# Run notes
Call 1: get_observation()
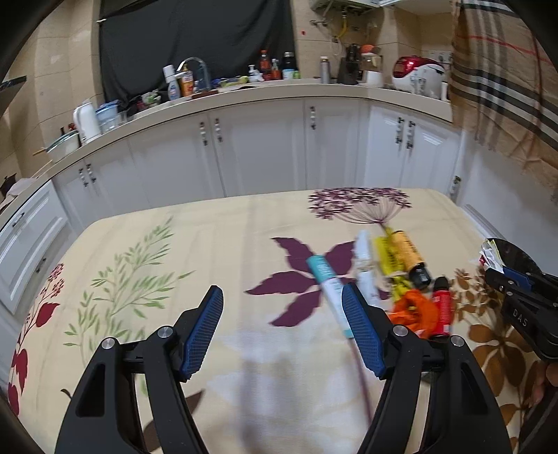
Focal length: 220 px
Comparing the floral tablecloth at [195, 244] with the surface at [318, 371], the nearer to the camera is the surface at [318, 371].
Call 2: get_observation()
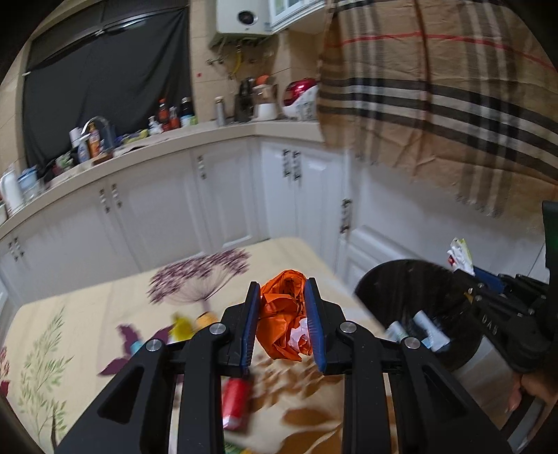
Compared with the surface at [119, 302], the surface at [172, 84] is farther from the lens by 844 millimetres.
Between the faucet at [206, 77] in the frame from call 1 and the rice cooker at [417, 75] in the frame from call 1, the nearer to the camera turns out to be the rice cooker.
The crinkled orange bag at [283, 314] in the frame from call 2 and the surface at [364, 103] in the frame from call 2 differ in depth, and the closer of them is the crinkled orange bag at [283, 314] in the frame from call 2.
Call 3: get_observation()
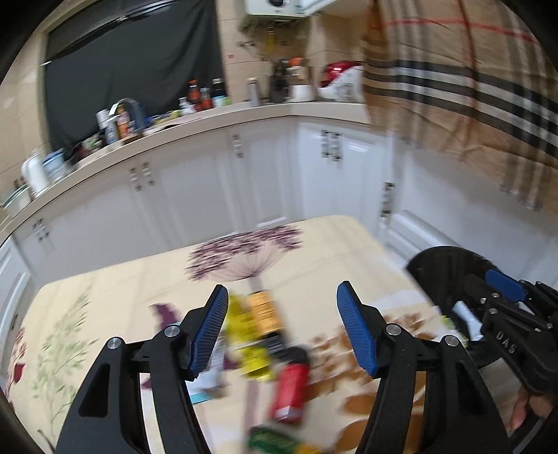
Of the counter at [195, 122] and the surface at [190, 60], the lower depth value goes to the counter at [195, 122].
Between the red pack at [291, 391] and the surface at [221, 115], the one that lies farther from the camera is the surface at [221, 115].
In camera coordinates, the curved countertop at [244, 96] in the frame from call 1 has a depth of 786 millimetres.
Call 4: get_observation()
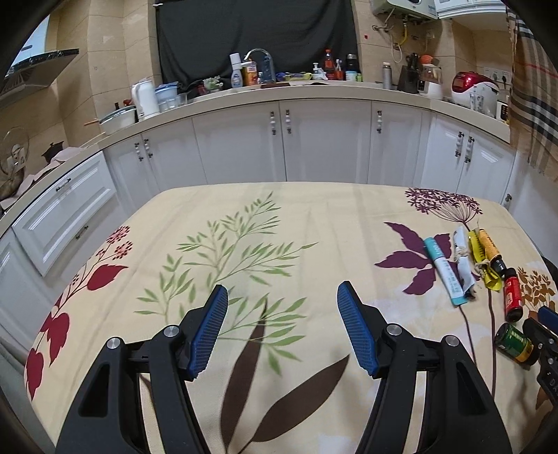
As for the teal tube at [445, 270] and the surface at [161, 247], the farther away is the surface at [161, 247].
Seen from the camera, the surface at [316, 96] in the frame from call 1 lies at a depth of 851 millimetres.
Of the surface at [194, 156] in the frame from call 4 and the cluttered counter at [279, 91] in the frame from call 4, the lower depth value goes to the cluttered counter at [279, 91] in the frame from call 4.
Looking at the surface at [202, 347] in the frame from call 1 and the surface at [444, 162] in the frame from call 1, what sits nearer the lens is the surface at [202, 347] in the frame from call 1.
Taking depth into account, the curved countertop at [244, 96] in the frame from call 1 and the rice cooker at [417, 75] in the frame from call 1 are 804 millimetres apart.
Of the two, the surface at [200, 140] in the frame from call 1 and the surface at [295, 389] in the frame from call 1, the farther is the surface at [200, 140] in the frame from call 1.
